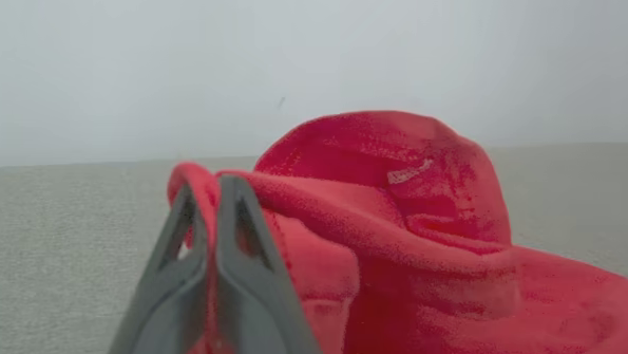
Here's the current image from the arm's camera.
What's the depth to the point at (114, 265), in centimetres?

Estimated at 27.7 centimetres.

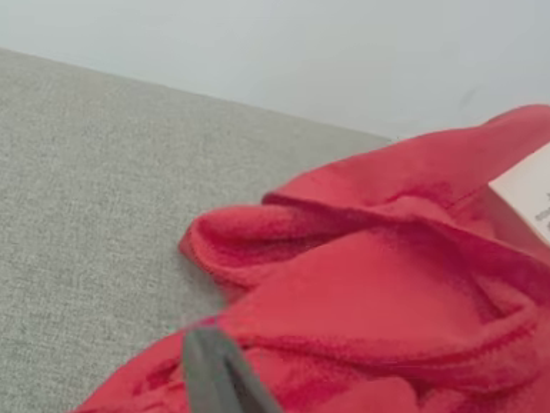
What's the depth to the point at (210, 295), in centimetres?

Estimated at 25.7 centimetres.

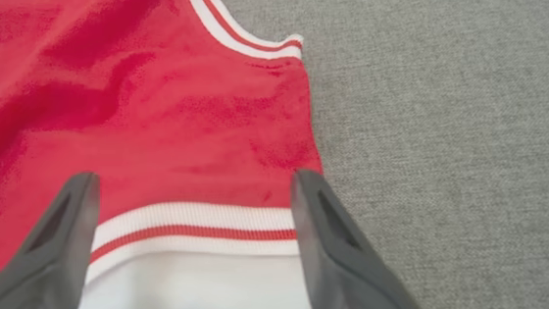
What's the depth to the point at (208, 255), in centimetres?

Estimated at 14.1 centimetres.

